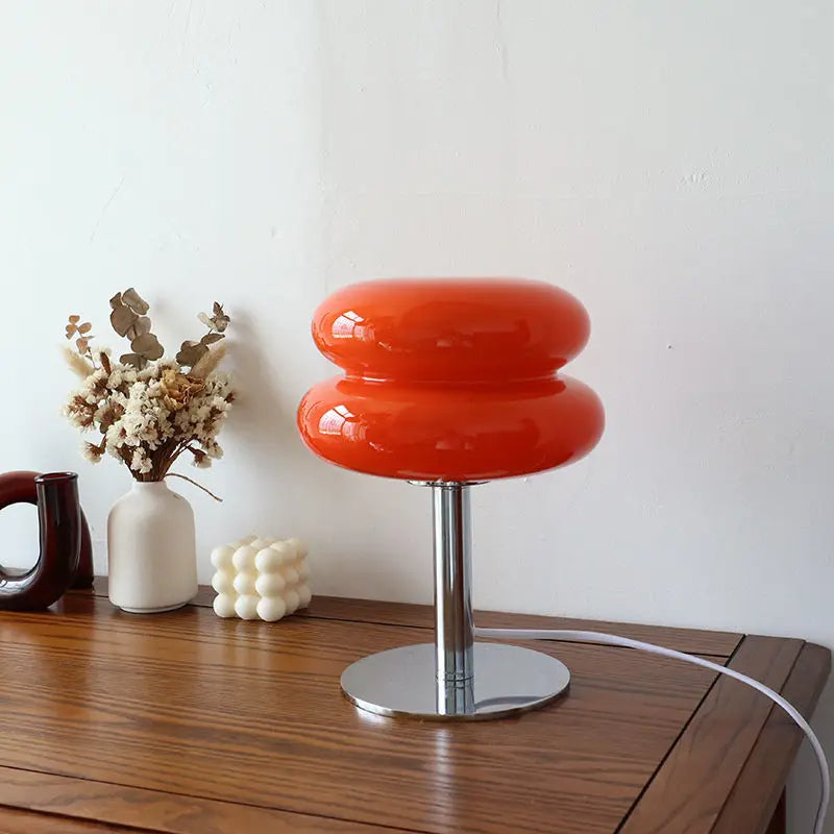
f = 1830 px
Prompt: Would the white ceramic vase at (151,549) go between two walls 6 cm apart? Yes or no?
Response: No.

Prompt: Figure out the length of the lower orange glass tier at (450,426). Give it in centimetres. Answer in a sentence.
Response: I'd guess 22 cm.

Prompt: Okay, and how long is the table lamp at (448,441)? Give it in centimetres. Tell me briefly.
Response: Maybe 32 cm.

Prompt: Which has the larger depth value, the table lamp at (448,441) or the dried flower bouquet at (149,392)? Answer in a sentence.
Response: That would be the dried flower bouquet.

Prompt: Figure out the length of the white ceramic vase at (151,549). Give it in centimetres. Tell me briefly.
Response: Roughly 12 cm.

